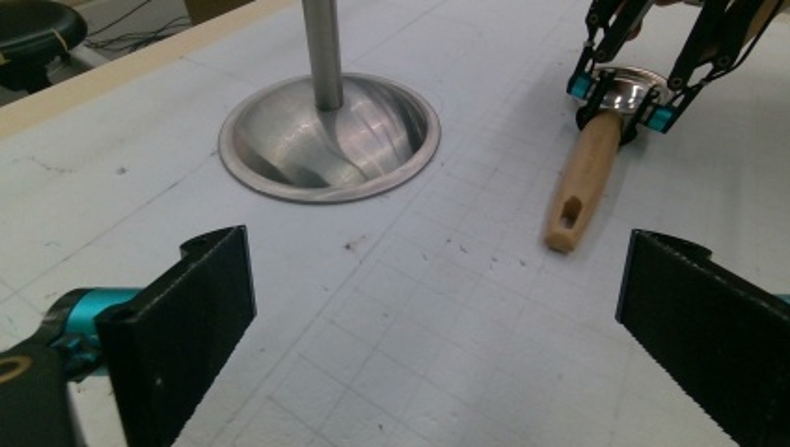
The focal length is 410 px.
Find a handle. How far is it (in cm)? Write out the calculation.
Location: (584, 183)
Opposite edges: (563, 173), (603, 189)
Size in pixels = √((603 − 563)² + (189 − 173)²) = 43 px
Physical size ≈ 2.4 cm
Depth = focal length × physical size ÷ size in pixels = 410 × 2.4 ÷ 43 = 22.9 cm
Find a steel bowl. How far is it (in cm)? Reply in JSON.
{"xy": [626, 90], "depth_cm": 27.6}
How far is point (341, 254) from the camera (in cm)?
21.0
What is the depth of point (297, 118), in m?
0.274
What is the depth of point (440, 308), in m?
0.190
